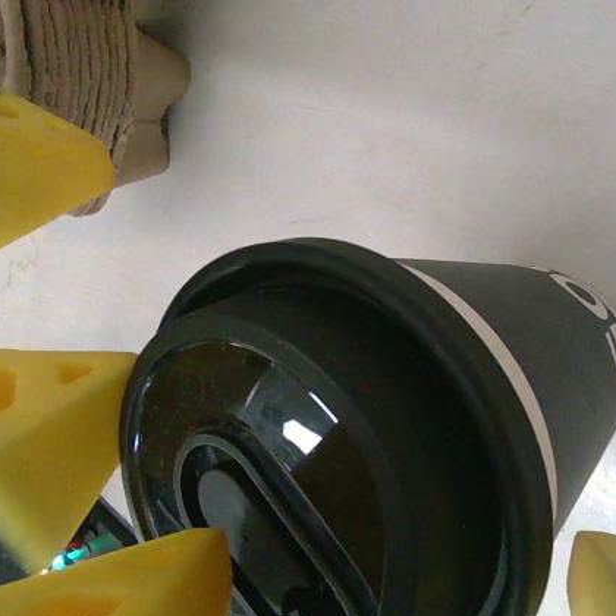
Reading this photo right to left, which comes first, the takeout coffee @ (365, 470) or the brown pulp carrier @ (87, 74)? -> the takeout coffee
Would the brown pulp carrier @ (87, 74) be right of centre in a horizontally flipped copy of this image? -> yes
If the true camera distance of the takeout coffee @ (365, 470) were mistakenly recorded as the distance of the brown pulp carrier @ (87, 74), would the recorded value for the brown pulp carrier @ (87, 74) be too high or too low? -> too low
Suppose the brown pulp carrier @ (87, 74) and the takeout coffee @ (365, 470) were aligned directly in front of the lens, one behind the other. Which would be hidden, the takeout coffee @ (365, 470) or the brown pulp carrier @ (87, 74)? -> the brown pulp carrier
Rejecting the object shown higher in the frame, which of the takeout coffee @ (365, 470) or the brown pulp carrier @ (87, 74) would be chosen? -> the takeout coffee
